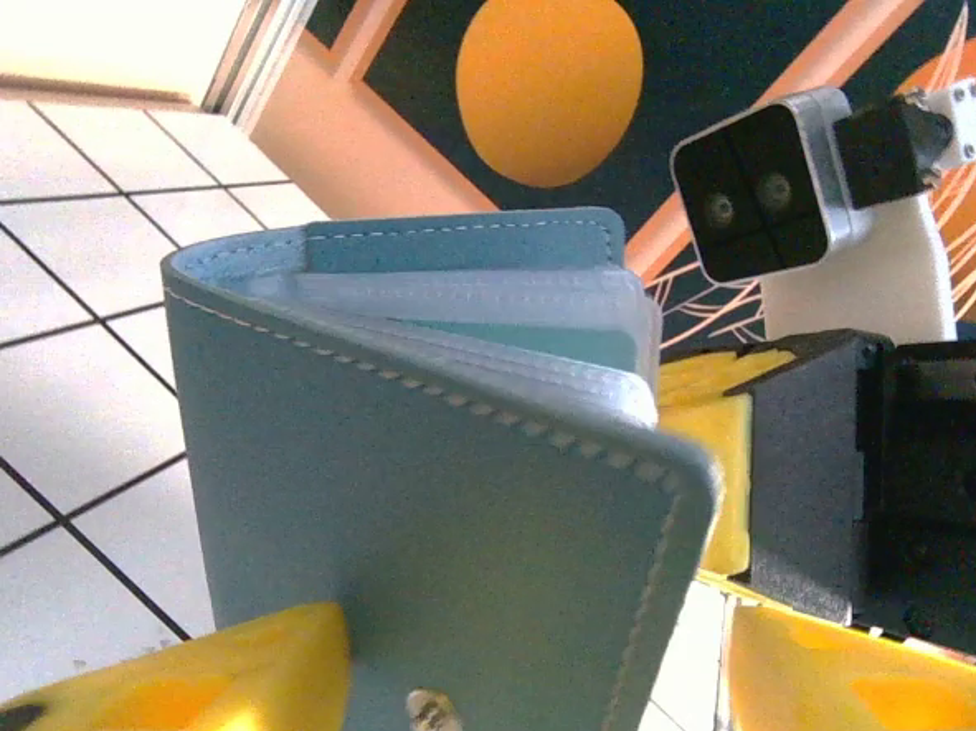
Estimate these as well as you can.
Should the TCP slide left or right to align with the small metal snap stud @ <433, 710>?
left

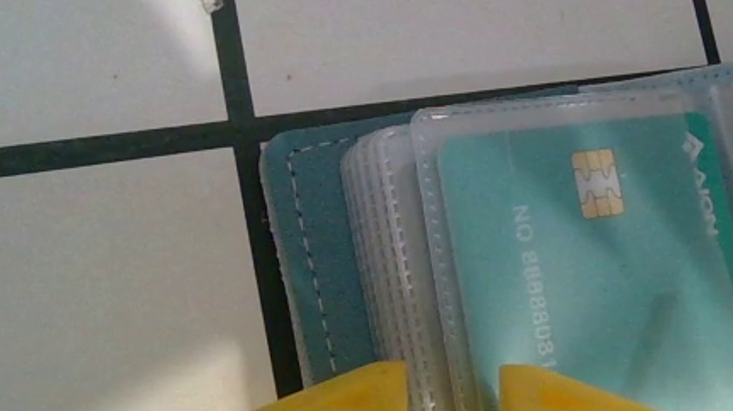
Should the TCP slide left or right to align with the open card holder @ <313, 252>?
left

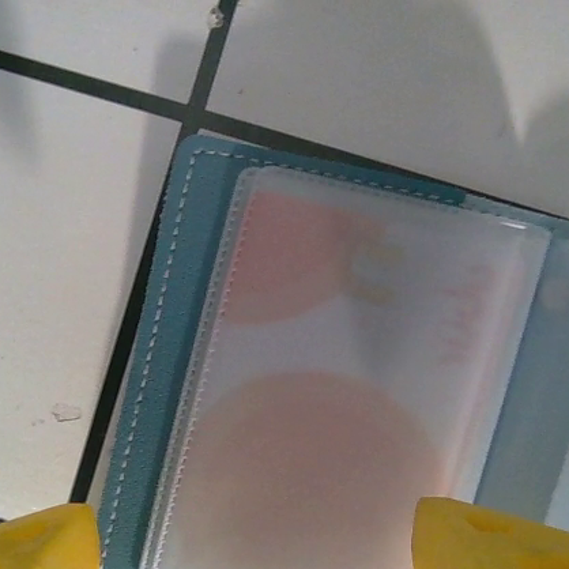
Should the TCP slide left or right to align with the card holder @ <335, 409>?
right

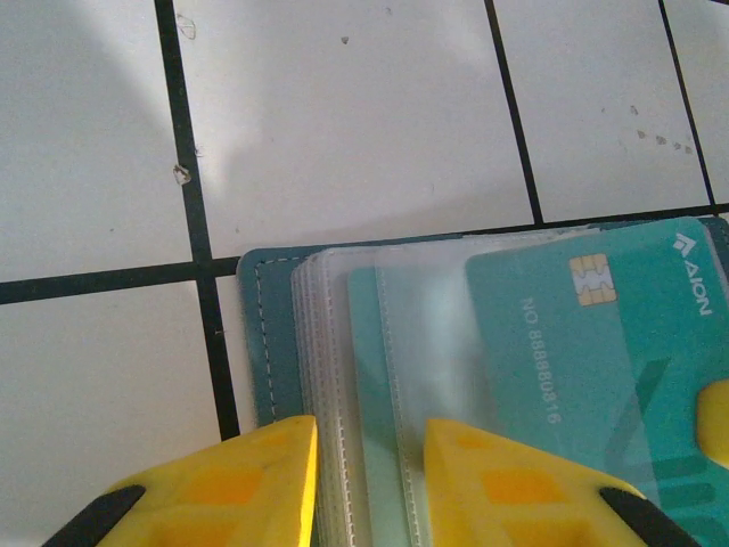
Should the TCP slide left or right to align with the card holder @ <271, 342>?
left

